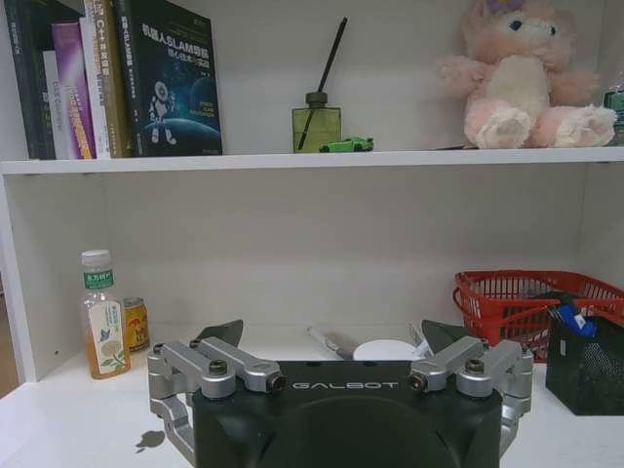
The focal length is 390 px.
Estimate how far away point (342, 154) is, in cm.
51.7
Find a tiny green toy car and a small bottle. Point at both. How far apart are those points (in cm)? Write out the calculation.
Tiny green toy car: pixel (352, 145), depth ≈ 53.4 cm
Small bottle: pixel (102, 314), depth ≈ 59.6 cm
Difference in the image plane ≈ 45.6 cm
Depth difference = 59.6 - 53.4 = 6.2 cm
Distance = √(difference in the image plane² + depth difference²) = √(45.6² + 6.2²) = 46.0 cm
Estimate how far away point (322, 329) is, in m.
0.772
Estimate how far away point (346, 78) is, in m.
0.723
